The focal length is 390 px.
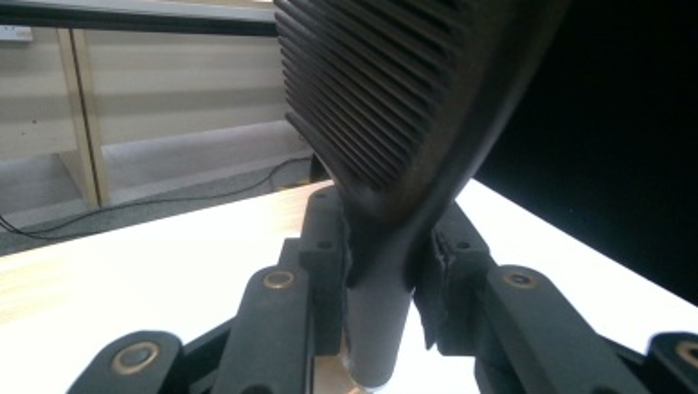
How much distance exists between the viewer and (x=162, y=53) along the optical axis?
1259 millimetres

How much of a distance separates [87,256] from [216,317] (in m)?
0.150

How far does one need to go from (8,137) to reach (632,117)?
1591 mm

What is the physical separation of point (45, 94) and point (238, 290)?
1.157 meters

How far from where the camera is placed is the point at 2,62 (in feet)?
3.242

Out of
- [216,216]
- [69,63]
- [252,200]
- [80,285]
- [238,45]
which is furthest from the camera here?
[238,45]

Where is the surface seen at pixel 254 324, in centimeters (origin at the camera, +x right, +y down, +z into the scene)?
(-1.5, 2.0, 6.0)

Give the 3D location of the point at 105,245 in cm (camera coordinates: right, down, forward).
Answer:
(-23.0, 4.6, 36.1)

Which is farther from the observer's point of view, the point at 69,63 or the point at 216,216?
the point at 69,63

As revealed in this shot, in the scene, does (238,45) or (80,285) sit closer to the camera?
(80,285)

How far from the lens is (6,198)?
1.320 meters

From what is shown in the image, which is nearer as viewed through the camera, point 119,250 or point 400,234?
point 400,234

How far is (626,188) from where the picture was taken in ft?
2.856

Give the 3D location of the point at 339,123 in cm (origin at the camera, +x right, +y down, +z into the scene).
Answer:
(-0.2, -1.5, 8.0)

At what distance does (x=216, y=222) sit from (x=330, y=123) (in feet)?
1.208

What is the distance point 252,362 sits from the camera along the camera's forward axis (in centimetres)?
5.3

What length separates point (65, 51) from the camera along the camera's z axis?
1.073 meters

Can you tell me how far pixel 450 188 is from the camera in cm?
6.8

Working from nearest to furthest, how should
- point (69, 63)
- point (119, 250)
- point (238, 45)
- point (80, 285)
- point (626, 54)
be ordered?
point (80, 285), point (119, 250), point (626, 54), point (69, 63), point (238, 45)

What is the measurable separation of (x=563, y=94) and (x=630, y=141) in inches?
7.46

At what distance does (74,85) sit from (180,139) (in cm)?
62.2

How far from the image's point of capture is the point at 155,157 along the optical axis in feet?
5.403

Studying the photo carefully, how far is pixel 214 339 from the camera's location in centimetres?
6.7
